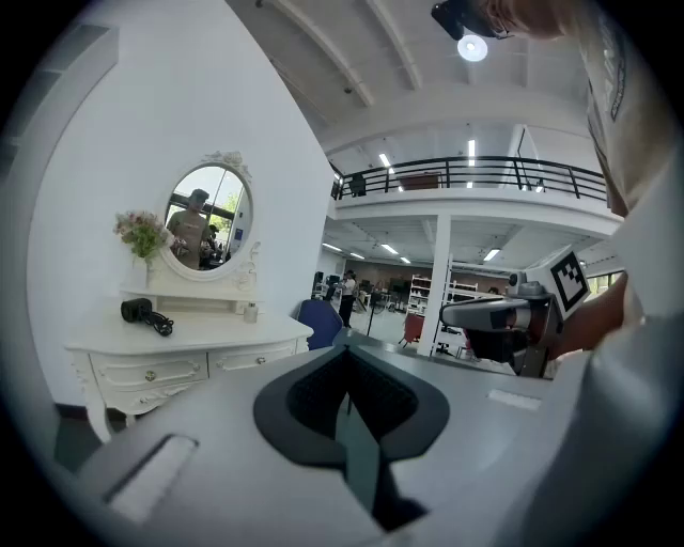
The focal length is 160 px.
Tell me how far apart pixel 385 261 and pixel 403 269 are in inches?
27.85

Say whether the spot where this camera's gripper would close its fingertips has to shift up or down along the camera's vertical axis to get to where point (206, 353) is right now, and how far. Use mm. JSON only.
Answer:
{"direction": "down", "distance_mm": 226}

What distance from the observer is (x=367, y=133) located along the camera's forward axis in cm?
319.7

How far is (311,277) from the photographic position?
1.390 m

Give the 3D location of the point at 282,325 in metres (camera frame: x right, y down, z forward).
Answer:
(-0.315, 0.273, 0.772)

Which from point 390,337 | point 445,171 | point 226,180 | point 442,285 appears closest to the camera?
point 226,180

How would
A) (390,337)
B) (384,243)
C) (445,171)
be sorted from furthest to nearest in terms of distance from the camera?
(384,243), (390,337), (445,171)

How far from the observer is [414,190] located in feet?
8.725

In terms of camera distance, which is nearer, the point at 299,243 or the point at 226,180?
the point at 226,180

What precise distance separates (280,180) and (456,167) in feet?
11.126

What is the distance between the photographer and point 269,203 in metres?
0.945

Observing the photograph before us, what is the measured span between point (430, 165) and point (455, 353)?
3.876 meters

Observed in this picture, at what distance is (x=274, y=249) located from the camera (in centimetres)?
103.5

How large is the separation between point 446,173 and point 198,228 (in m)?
3.691

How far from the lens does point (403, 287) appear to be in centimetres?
508.1

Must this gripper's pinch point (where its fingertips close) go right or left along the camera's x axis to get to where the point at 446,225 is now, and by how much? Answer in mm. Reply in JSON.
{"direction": "right", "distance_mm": 1656}

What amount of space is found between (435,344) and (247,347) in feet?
8.743

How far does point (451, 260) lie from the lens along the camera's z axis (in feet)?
7.464

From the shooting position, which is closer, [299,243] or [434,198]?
[299,243]

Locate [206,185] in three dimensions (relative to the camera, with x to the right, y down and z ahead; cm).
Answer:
(-72.7, -46.0, 63.6)

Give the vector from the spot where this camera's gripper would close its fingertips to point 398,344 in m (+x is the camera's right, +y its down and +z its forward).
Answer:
(1.131, 1.484, 3.040)

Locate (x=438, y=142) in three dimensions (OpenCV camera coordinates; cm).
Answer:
(230.3, -317.0, 296.3)

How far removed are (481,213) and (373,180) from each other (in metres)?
2.407

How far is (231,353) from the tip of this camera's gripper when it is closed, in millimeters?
621

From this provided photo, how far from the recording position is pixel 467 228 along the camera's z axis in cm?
273.3

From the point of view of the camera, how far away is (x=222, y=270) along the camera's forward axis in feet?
2.442
